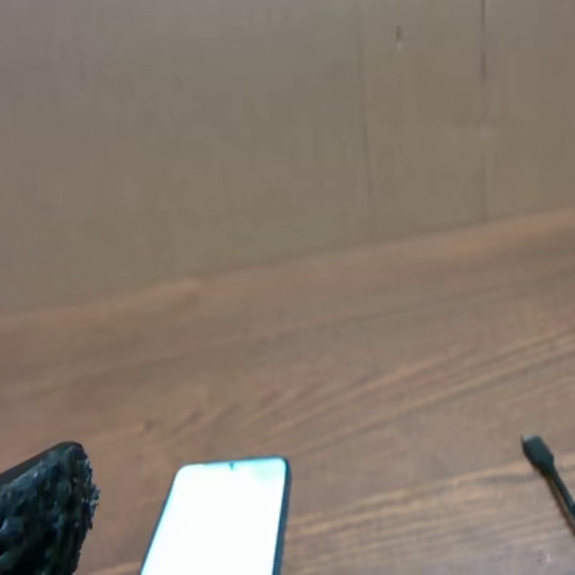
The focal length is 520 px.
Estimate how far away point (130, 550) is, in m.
0.30
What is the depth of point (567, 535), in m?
0.28
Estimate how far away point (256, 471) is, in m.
0.33
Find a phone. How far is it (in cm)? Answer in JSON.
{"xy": [219, 535], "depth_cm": 29.1}
